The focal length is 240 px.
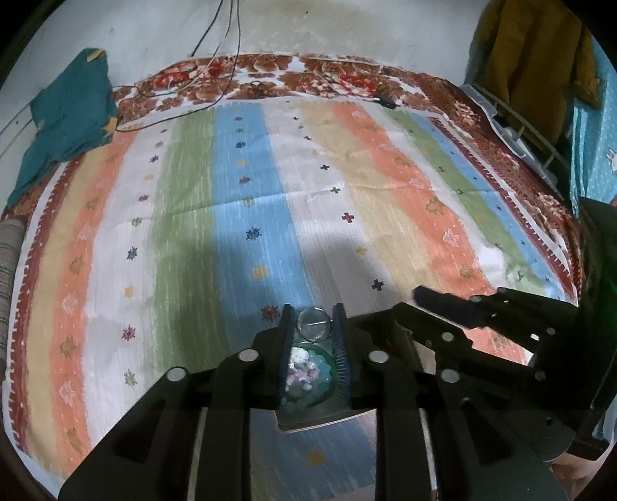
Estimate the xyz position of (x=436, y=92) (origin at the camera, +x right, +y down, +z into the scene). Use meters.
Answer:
(0.542, -0.708, 0.754)

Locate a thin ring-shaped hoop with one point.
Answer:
(313, 325)

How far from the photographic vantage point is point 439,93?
75.5cm

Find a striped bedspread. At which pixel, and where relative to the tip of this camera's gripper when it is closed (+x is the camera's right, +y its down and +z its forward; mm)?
(270,200), offset (-64, -116, 220)

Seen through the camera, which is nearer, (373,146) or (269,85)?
(373,146)

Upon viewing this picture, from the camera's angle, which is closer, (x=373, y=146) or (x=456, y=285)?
(x=456, y=285)

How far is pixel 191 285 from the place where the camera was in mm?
261

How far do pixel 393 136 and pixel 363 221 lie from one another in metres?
0.338

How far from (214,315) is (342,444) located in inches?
7.83

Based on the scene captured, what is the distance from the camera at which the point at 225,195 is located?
34.8 centimetres

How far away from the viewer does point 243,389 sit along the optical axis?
6.0 cm

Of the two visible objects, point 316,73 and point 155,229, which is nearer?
point 155,229

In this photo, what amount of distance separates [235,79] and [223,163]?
472 mm

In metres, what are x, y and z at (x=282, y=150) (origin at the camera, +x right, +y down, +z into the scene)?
(-0.057, -0.201, 0.425)

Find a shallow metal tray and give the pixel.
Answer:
(309,424)

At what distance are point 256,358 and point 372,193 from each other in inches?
14.27

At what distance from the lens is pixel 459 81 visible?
0.815 m

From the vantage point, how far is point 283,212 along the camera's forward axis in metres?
0.341

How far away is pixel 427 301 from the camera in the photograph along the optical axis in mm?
153

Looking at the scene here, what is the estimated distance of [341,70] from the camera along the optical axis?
67.3 cm
